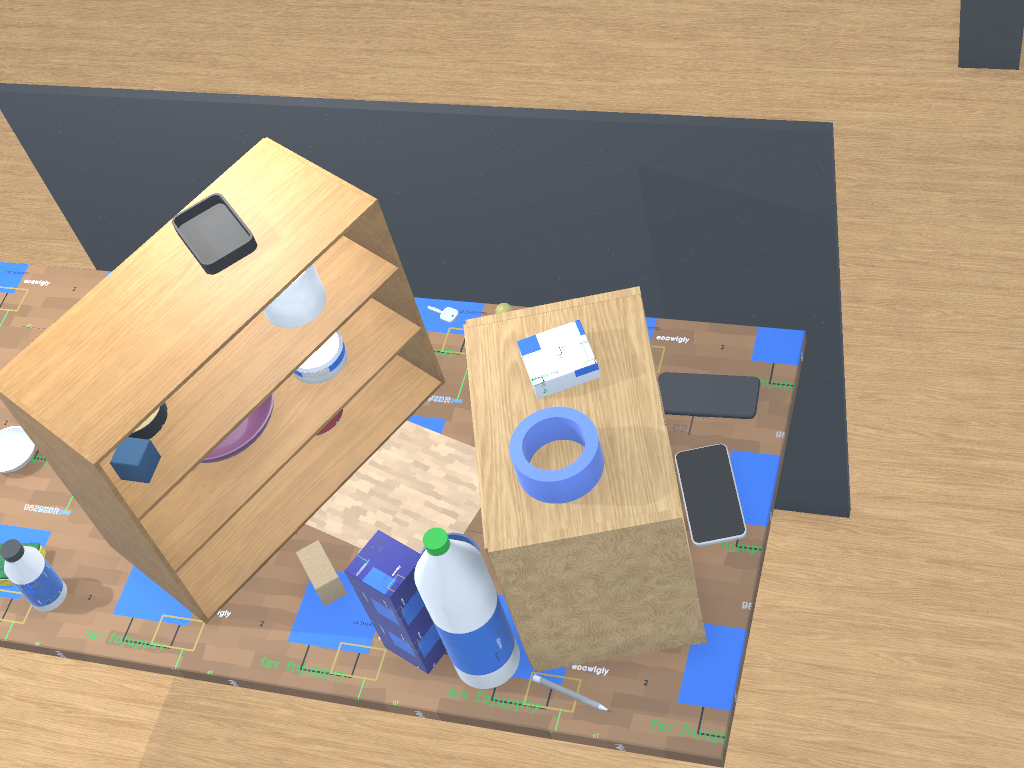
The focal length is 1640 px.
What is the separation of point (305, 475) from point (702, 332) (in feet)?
2.04

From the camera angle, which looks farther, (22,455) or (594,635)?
(22,455)

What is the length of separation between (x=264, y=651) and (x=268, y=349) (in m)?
0.42

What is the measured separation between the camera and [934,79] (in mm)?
3880

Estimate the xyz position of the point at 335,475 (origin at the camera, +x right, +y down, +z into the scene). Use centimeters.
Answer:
(-25.8, 13.4, 239.2)

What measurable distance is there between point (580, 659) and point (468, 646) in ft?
0.55

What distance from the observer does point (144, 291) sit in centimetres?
212.5

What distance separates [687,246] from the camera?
2.67 meters

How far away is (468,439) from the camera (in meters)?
2.39

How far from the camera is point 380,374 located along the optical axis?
248.9 cm

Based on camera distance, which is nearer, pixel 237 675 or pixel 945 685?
pixel 237 675

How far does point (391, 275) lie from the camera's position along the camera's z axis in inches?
88.33

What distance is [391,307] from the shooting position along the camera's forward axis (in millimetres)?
2377

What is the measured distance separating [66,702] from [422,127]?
1.48m

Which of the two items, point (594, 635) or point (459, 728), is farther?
point (459, 728)

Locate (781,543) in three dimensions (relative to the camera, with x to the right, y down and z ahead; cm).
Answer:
(53.0, 31.4, 321.7)

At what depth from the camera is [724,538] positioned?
2.20 meters
